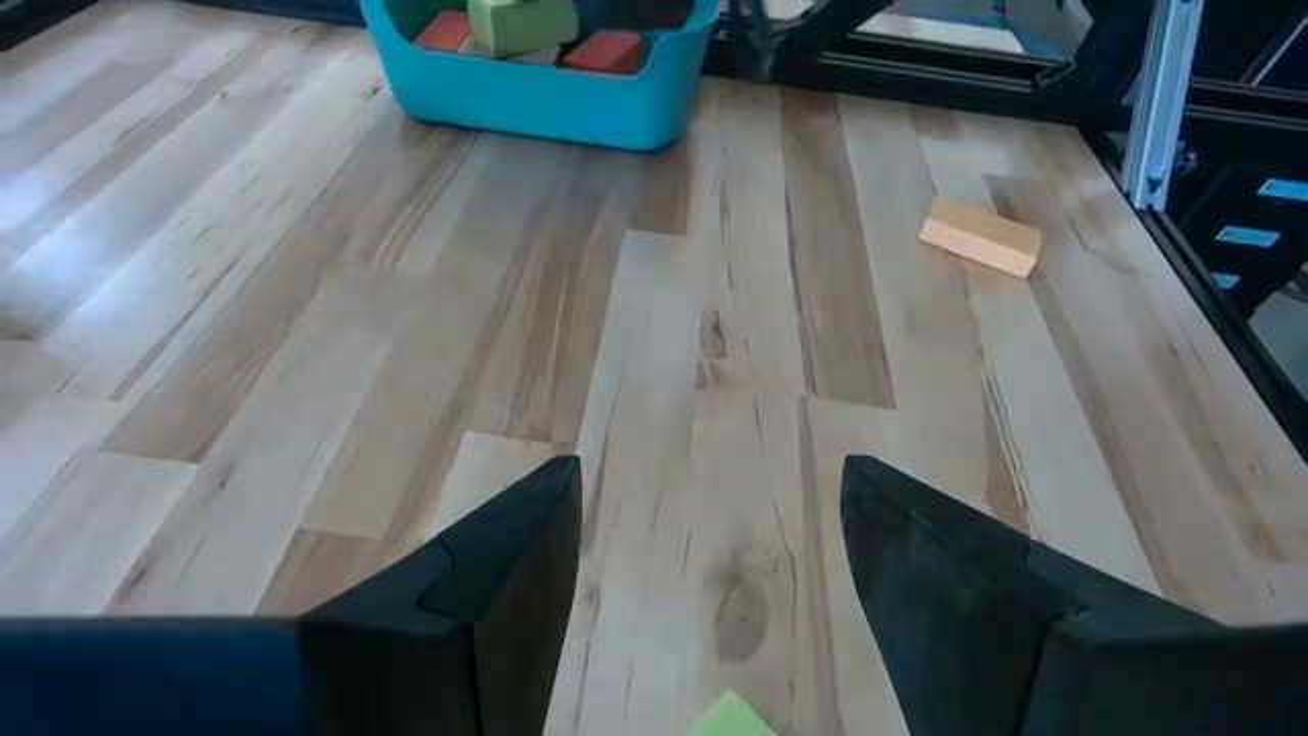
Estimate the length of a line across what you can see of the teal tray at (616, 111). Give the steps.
Actual size ≈ 17.8 cm
Opposite edges: (387, 75), (699, 75)
Size in the image = 699 − 387 = 312 px
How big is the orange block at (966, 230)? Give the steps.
Actual size ≈ 6.0 cm
Opposite edges: (928, 217), (1037, 256)
Size in the image = √((1037 − 928)² + (256 − 217)²) = 116 px
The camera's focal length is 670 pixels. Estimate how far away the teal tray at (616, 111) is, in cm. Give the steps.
Distance from the camera = focal length × actual size ÷ size in the image = 670 × 17.8 ÷ 312 = 38.2 cm
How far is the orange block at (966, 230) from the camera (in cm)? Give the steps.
Distance from the camera = focal length × actual size ÷ size in the image = 670 × 6.0 ÷ 116 = 34.7 cm
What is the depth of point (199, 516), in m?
0.224
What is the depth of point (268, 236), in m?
0.323
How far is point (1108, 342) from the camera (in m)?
0.330
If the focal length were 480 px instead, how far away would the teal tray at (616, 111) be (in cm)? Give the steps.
Distance from the camera = focal length × actual size ÷ size in the image = 480 × 17.8 ÷ 312 = 27.4 cm
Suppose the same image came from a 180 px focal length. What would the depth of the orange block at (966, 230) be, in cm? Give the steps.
Distance from the camera = focal length × actual size ÷ size in the image = 180 × 6.0 ÷ 116 = 9.3 cm
